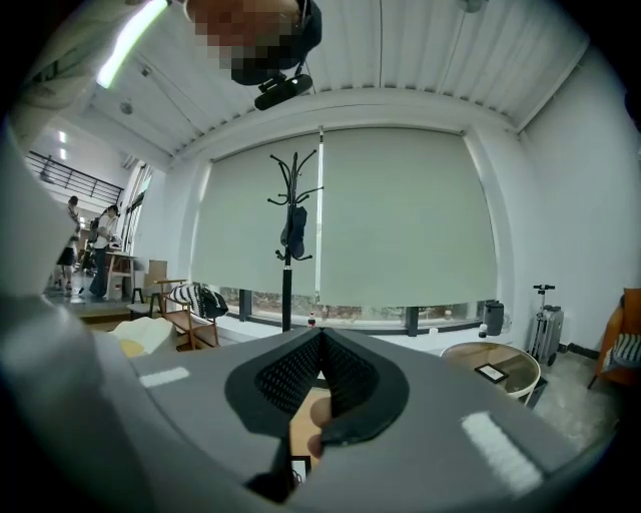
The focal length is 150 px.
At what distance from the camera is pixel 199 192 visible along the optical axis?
67.63 inches

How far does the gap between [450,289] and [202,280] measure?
2.58 m

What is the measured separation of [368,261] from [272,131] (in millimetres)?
1852

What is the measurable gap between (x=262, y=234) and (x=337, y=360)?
1487mm

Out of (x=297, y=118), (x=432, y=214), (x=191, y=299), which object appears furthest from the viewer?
(x=297, y=118)

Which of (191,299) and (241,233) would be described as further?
(241,233)

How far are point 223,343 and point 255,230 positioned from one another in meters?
1.16

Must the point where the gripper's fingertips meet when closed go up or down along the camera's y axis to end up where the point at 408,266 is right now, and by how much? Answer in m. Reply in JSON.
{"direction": "down", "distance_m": 0.061}

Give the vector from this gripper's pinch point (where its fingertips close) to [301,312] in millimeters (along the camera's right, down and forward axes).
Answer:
(-195, 531, 1293)

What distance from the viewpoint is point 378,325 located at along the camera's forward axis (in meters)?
1.25

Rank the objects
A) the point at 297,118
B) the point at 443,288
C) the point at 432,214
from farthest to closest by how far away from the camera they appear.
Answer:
the point at 297,118 → the point at 432,214 → the point at 443,288

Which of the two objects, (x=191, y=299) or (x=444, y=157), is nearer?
(x=191, y=299)

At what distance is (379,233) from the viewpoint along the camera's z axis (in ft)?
3.98

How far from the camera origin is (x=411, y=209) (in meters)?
1.18

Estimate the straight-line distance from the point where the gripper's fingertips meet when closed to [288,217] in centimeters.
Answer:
79.0

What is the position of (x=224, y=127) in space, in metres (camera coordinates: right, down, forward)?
(-1.335, -1.697, 1.488)

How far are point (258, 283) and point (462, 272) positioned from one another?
184.8cm

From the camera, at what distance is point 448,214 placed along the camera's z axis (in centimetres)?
109.9

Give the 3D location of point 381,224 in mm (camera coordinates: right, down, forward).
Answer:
(493, -229, 1217)

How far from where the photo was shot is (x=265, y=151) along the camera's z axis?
5.241 feet

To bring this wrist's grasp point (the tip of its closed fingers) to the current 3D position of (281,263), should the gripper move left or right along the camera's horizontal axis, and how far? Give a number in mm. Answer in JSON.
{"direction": "left", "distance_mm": 365}

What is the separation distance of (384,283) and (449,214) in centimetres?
86.5

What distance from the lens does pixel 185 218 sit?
1549mm

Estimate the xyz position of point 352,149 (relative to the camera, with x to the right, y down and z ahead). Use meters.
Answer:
(0.302, -1.054, 1.367)

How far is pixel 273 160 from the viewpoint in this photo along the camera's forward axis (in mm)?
1543

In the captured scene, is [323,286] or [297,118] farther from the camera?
[297,118]

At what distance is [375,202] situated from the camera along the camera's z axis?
125.2 cm
